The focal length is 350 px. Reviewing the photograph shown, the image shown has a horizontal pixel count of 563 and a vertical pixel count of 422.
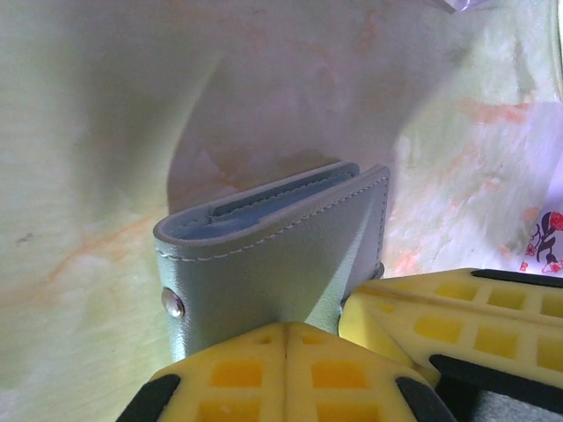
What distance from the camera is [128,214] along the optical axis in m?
0.070

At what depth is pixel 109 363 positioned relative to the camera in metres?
0.077

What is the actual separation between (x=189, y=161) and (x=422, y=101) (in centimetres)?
11.2

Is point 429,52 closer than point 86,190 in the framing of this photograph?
No

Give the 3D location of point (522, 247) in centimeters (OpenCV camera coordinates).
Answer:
(36.0, 5.5, 51.0)

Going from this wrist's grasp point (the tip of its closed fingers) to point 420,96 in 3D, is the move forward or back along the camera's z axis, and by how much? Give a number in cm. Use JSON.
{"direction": "forward", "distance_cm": 4.9}

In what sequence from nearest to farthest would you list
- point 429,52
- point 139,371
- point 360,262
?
point 139,371, point 360,262, point 429,52

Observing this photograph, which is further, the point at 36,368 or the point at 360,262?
the point at 360,262

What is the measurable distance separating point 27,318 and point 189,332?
0.029m

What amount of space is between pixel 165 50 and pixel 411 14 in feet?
0.315

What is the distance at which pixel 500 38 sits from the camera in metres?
0.191

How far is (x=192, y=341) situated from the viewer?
0.074 m

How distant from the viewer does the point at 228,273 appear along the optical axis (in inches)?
2.79

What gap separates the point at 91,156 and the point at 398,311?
79mm

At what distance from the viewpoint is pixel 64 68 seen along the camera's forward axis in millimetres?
55

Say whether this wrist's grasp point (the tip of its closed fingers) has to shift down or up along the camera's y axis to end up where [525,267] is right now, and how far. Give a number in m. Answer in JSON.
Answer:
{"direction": "down", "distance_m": 0.063}

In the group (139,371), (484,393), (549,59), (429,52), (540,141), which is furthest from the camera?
(540,141)

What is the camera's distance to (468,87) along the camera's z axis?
17.8 centimetres

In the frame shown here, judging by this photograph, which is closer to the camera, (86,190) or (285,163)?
(86,190)

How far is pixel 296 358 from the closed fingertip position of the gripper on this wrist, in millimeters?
25

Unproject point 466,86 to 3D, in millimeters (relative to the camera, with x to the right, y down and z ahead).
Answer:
(95, -64, 176)

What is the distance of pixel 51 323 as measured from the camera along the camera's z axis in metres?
0.065

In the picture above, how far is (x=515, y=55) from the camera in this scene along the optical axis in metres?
0.217

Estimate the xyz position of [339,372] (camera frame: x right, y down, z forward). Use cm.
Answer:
(1.2, 3.3, 7.0)

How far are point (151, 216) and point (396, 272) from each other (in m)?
0.143

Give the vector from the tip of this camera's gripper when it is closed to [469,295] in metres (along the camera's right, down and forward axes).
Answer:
(0.052, -0.006, 0.001)

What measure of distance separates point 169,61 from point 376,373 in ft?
0.236
